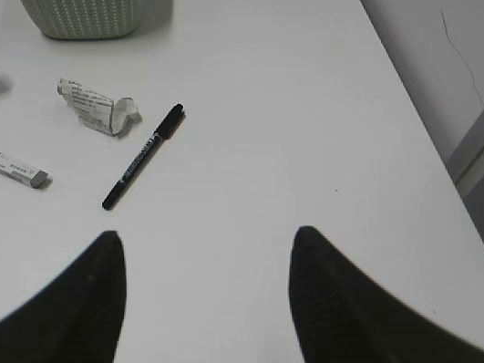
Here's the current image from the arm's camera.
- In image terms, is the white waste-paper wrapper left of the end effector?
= Yes.
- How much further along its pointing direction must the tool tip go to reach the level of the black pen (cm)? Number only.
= 31.5
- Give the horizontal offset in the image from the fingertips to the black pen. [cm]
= left: 4.0
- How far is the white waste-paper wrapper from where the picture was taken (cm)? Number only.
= 42.6
